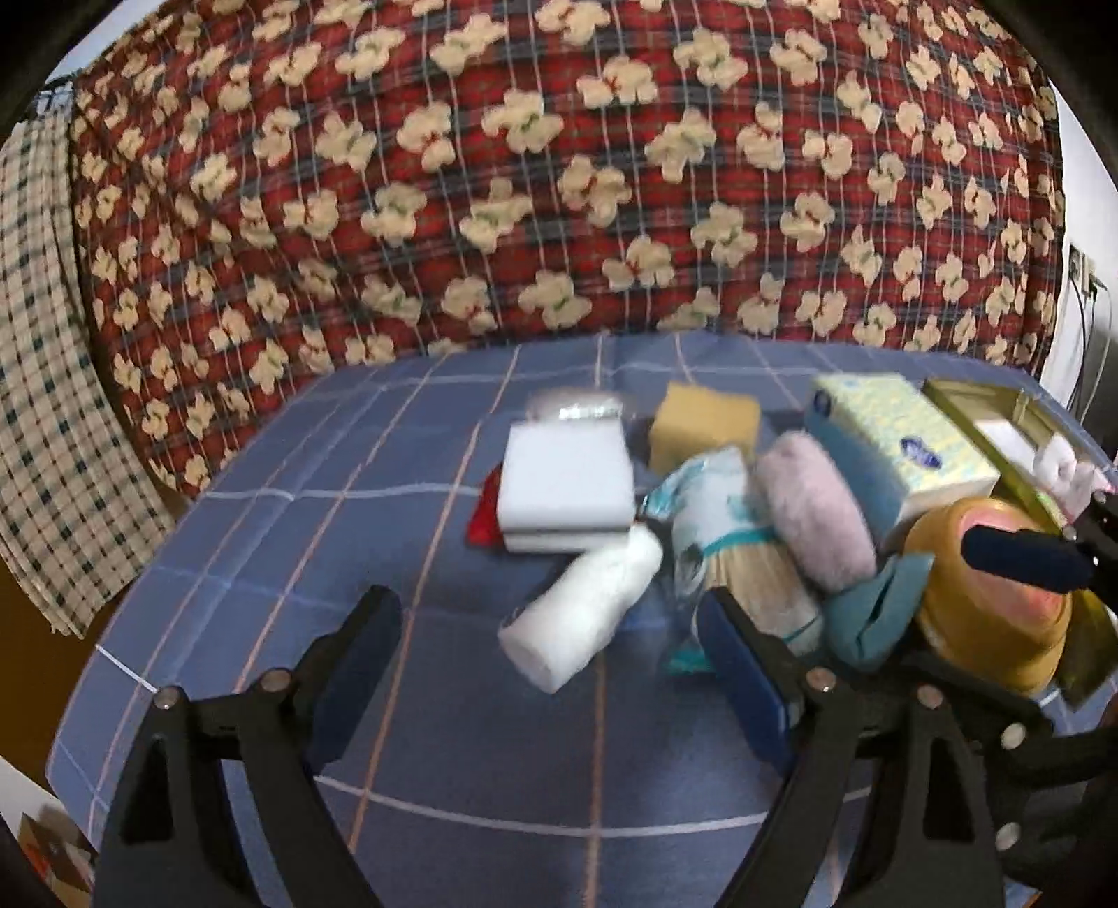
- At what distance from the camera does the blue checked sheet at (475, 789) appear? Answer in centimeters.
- around 12.5 centimeters
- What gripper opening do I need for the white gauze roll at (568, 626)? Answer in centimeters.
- around 3.1 centimeters
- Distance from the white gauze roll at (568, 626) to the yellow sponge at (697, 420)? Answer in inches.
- around 5.8 inches
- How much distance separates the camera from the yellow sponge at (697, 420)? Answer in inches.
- around 9.4 inches
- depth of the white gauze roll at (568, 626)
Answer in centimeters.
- around 15.1 centimeters
